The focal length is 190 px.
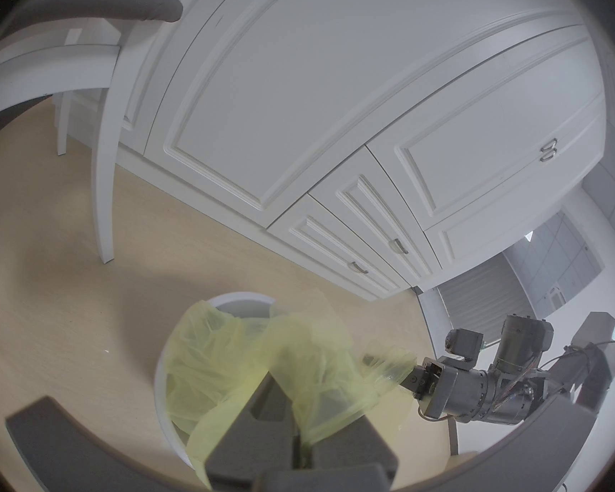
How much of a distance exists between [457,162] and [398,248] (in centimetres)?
35.3

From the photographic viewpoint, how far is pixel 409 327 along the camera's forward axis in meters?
1.41

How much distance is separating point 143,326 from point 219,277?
22.2 cm

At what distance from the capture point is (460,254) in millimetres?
711

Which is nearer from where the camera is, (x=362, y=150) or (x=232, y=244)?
(x=362, y=150)

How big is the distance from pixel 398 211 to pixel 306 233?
29.1cm

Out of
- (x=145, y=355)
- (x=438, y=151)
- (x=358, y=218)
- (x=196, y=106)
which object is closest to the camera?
(x=145, y=355)

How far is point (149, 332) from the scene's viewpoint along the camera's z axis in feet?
0.87

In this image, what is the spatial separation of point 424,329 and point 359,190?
7.128ft

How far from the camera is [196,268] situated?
418mm

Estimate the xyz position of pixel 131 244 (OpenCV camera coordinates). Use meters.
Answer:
(-0.394, -0.007, 0.316)

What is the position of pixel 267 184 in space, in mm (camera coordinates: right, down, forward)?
(-100, -156, 449)

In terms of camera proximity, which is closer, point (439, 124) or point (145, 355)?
point (145, 355)

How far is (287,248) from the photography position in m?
0.65

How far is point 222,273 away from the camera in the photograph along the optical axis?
0.47 meters

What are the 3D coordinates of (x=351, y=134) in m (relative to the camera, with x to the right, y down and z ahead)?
(0.096, -0.241, 0.360)

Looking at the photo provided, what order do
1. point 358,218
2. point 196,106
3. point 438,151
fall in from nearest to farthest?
point 196,106 < point 438,151 < point 358,218

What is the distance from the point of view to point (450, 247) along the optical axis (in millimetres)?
672

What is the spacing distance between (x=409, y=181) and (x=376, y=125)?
18.2cm

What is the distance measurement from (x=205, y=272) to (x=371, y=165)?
0.49 m

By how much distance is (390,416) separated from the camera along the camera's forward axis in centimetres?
63.2

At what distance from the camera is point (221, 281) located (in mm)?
455
